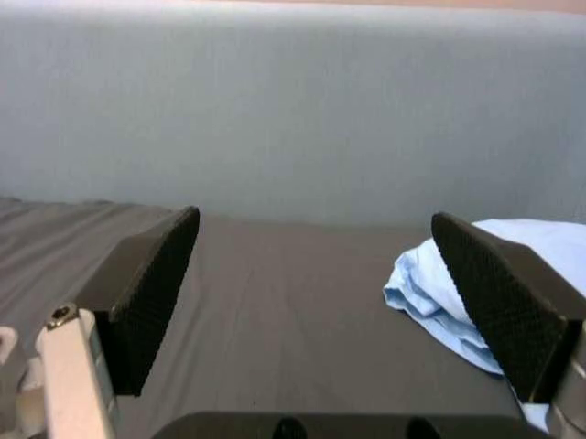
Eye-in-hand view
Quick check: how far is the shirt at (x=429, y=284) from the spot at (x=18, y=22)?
93.7 cm
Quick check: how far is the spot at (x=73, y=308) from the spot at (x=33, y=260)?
58.0 cm
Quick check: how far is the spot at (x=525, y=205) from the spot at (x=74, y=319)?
88.0 cm
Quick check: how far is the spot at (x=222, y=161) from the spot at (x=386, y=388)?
52.4 cm
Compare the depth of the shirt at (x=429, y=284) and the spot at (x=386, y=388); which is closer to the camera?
the spot at (x=386, y=388)
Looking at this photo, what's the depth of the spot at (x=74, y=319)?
7.4 cm
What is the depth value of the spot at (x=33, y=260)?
50.6 cm
